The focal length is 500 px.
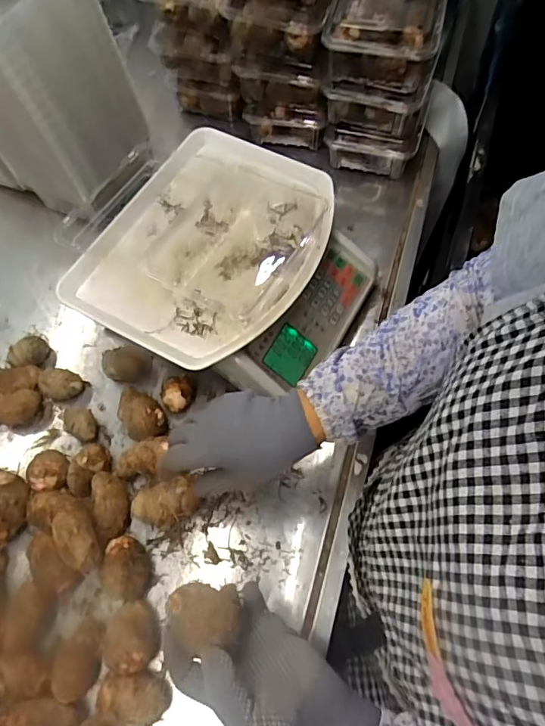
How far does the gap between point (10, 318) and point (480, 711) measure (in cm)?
68.4

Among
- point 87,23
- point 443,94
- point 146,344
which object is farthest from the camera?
point 443,94

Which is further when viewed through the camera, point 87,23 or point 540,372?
point 87,23

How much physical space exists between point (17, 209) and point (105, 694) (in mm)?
682

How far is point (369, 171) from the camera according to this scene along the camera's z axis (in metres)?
0.763

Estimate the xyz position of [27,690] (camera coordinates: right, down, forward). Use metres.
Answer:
(-0.225, 0.302, 0.461)

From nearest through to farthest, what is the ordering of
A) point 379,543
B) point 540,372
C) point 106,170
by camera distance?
point 540,372
point 379,543
point 106,170

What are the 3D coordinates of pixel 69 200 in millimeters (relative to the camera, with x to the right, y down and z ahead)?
(-286, -230, 706)

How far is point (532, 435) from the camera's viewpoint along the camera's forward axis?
0.244 metres

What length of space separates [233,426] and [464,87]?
1.014 metres

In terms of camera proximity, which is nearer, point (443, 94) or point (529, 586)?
point (529, 586)

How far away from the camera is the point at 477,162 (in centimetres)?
65.1

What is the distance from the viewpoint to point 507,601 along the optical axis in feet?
0.748

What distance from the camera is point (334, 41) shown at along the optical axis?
574 millimetres

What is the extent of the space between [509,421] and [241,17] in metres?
0.601

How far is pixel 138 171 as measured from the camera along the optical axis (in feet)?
2.045

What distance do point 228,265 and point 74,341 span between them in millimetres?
253

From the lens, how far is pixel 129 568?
0.484 m

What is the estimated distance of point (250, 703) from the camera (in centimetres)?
34.2

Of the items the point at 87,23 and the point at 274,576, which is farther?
the point at 87,23

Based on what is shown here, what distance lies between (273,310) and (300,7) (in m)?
0.372

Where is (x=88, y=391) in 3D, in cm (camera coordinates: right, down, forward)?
(-23.1, 3.6, 63.1)

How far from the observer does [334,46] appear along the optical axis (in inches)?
22.90
